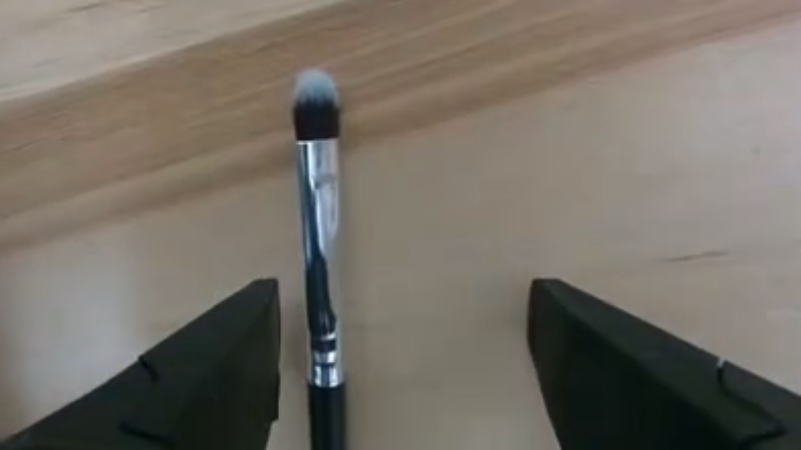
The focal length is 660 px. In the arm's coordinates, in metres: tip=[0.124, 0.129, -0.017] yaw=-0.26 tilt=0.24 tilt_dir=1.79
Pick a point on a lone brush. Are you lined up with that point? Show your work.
Lone brush: pixel (318, 255)
Spot straight below the gripper: (411, 290)
Gap right in the picture ≈ -0.016 m
Gap up in the picture ≈ 0.006 m
Picture right, in the arm's axes = (cos(yaw), sin(yaw)) = (cos(-0.26), sin(-0.26)) = (0.966, -0.257)
Picture up, in the arm's axes = (-sin(yaw), cos(yaw)) = (0.257, 0.966)
Move = gap right * picture right + gap up * picture up = -0.016 * (0.966, -0.257) + 0.006 * (0.257, 0.966) = (-0.014, 0.010) m
New position = tip + move = (0.124, 0.129) + (-0.014, 0.010) = (0.110, 0.139) m
Length of the move = sqrt((-0.014)^2 + 0.010^2) = 0.017 m
Lined up (within 0.02 m)? 0.017 < 0.02, so yes
